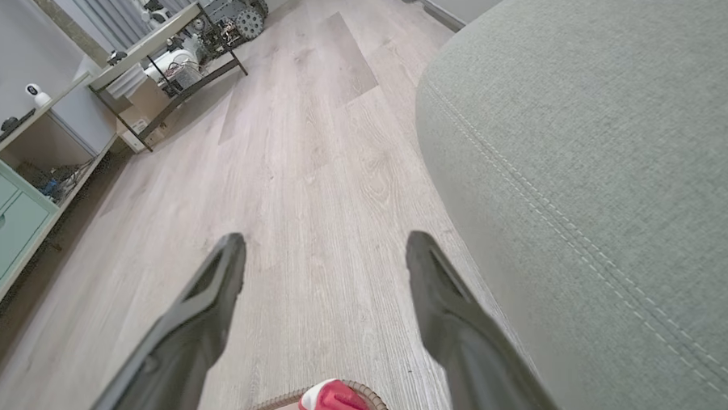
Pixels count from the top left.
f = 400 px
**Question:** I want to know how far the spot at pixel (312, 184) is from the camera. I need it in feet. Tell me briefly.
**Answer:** 3.6 feet.

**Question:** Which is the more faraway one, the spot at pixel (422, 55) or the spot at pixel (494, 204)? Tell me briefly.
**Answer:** The spot at pixel (422, 55) is more distant.

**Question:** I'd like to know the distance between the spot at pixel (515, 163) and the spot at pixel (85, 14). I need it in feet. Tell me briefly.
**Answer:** Roughly 12.4 feet.

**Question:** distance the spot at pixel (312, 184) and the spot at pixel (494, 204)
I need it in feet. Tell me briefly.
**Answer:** Close to 2.6 feet.

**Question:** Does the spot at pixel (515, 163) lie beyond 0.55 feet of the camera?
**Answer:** yes

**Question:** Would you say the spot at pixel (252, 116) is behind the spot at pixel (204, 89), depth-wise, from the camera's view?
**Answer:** no

